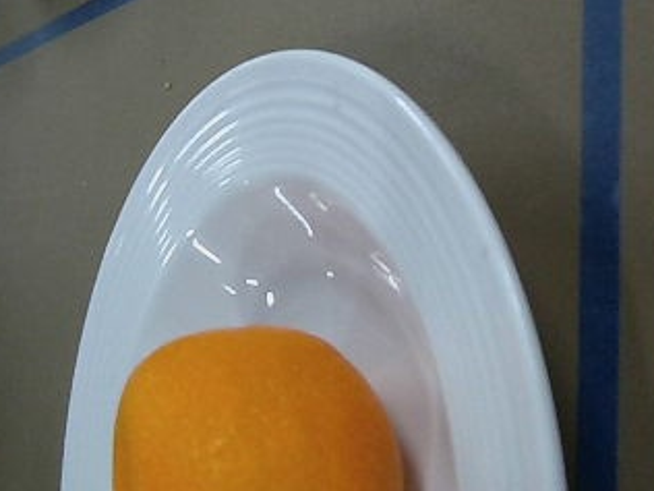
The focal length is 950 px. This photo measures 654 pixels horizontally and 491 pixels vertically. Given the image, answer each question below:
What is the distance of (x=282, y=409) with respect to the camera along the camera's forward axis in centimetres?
19.5

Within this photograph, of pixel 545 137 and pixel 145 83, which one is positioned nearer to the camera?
pixel 545 137

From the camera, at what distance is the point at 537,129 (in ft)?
0.71

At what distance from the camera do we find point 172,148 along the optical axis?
0.27 metres

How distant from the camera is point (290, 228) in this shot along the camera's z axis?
0.25m

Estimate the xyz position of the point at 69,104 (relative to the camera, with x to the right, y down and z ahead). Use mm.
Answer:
(-114, -63, 425)

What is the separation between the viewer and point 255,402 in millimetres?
195

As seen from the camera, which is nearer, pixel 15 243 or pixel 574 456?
pixel 574 456

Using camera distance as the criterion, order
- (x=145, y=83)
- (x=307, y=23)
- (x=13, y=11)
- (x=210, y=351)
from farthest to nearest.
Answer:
(x=13, y=11) → (x=145, y=83) → (x=307, y=23) → (x=210, y=351)

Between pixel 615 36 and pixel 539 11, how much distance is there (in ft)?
0.08

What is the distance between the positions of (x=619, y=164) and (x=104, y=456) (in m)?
0.18

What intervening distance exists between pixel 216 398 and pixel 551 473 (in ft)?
0.23

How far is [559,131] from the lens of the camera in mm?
211

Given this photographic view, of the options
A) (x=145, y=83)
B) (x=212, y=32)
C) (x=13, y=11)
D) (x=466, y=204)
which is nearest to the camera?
(x=466, y=204)

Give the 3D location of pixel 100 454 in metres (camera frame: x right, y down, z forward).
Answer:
(-0.069, 0.063, 0.297)

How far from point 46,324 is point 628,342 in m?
0.29

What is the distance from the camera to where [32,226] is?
0.44 m

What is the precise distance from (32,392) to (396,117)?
28.0 centimetres

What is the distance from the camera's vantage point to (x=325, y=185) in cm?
22.9

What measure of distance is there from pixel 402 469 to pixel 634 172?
0.08m

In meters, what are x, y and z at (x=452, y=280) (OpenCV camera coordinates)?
(0.024, 0.007, 0.186)

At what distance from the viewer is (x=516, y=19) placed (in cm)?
22.4

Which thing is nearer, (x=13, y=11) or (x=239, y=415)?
(x=239, y=415)
